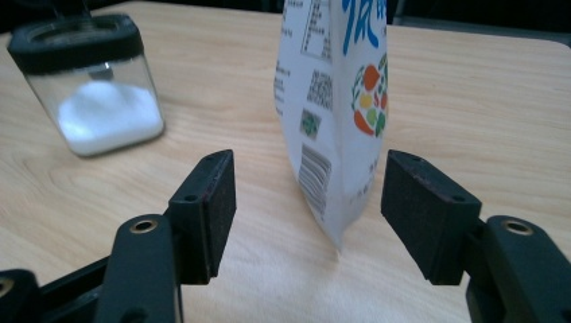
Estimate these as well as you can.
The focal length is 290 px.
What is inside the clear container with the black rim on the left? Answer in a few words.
A white substance
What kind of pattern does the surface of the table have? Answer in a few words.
Light wood grain
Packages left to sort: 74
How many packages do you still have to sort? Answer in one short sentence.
There are 74 packages left to sort.
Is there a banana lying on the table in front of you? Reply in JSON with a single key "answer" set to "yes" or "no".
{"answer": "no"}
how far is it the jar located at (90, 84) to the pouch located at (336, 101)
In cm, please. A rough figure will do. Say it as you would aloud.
seventeen centimetres
